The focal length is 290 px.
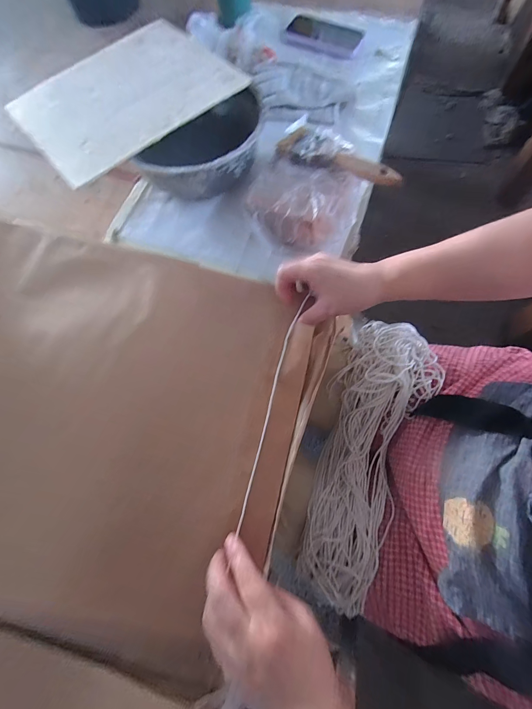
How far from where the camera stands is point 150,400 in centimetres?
31.2

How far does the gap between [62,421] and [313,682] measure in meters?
0.305

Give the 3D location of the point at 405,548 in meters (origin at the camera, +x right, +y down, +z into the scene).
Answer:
(0.165, 0.227, 0.328)

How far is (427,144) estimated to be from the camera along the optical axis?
128.9 cm

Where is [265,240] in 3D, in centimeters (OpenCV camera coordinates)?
(0.1, -16.1, 40.2)

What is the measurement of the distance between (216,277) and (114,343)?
138 mm

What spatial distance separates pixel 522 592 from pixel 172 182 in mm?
564

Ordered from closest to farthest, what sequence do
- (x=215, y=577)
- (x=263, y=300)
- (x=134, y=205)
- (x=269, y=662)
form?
(x=269, y=662), (x=215, y=577), (x=263, y=300), (x=134, y=205)

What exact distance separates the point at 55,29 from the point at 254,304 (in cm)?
80.0

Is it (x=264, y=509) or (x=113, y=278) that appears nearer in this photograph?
(x=264, y=509)

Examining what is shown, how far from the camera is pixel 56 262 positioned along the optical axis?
0.364 meters

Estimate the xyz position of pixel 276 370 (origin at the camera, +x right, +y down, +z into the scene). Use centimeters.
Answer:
(1.4, 1.8, 33.0)

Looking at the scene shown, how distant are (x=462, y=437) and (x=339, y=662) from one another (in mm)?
635

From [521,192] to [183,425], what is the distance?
5.055 ft

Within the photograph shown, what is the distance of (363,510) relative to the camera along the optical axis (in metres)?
0.353

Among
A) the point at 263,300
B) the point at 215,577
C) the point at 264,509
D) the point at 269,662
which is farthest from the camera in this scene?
the point at 263,300

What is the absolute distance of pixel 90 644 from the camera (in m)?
0.265

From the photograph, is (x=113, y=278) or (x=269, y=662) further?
(x=113, y=278)

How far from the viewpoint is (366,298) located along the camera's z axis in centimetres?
30.5

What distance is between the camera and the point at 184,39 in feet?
1.474

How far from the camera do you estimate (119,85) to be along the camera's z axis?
0.436 meters

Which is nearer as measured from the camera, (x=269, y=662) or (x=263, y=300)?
(x=269, y=662)

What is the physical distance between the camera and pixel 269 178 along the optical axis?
38.5 centimetres
